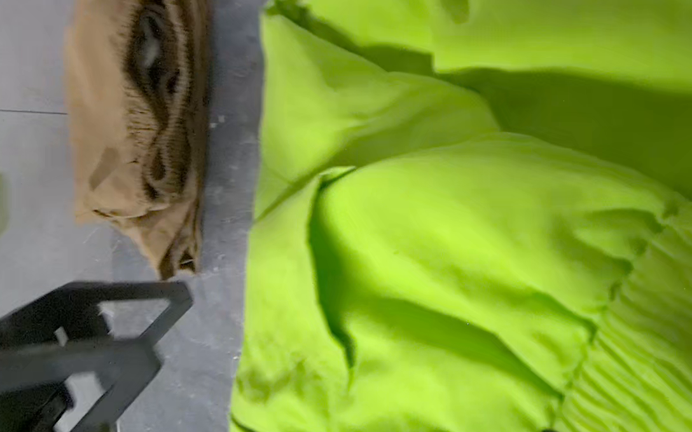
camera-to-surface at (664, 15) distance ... 13.0 centimeters.
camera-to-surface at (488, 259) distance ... 14.1 centimeters.
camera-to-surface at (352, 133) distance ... 18.0 centimeters.
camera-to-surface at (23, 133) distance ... 52.4 centimeters.
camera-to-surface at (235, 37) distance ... 30.2 centimeters.
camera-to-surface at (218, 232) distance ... 34.5 centimeters.
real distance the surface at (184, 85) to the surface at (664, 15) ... 28.8 centimeters.
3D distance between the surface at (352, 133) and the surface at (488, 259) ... 7.4 centimeters.
